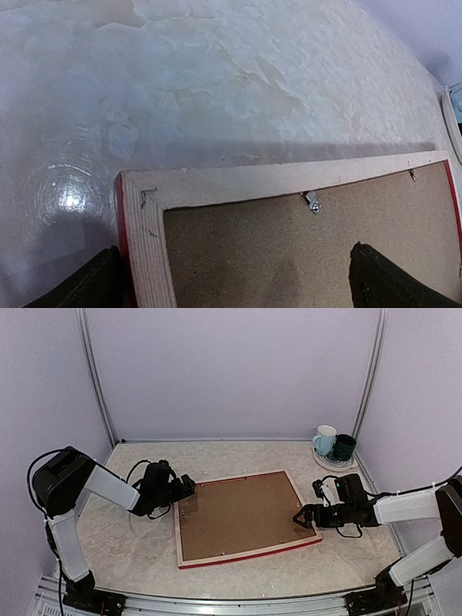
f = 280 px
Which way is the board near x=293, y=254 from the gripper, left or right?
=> Right
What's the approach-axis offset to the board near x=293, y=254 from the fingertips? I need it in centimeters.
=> 2.8 centimetres
